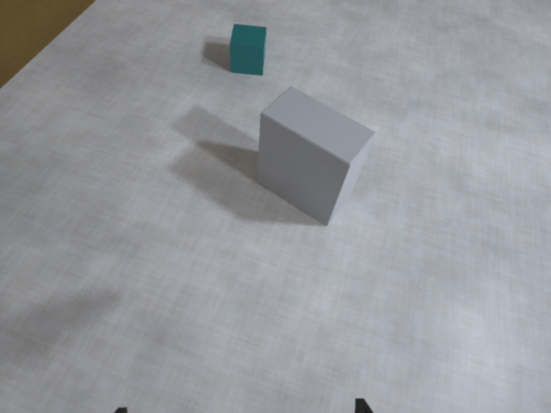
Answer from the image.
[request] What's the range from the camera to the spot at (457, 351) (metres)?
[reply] Somewhere near 0.241 m.
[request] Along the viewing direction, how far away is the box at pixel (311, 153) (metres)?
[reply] Close to 0.235 m.
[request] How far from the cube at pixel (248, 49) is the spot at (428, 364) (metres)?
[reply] Around 0.288 m, point to point.
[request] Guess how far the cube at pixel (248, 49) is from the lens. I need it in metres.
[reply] It's about 0.343 m away.
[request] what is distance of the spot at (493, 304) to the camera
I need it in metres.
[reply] That's 0.259 m.
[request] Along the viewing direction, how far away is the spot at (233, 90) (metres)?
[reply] It's 0.353 m away.
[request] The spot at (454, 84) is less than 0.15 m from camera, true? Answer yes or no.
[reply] No
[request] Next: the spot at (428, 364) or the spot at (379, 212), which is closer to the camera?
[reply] Looks like the spot at (428, 364).
